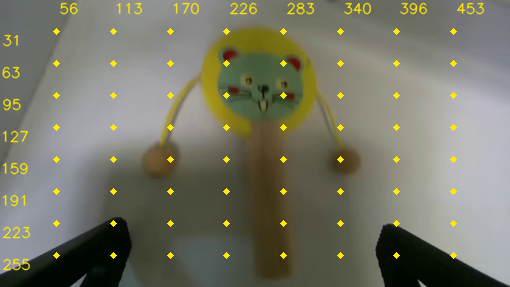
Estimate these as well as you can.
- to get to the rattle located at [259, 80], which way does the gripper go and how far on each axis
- I'd say 1 millimeter right, 44 millimeters up and 45 millimeters forward.
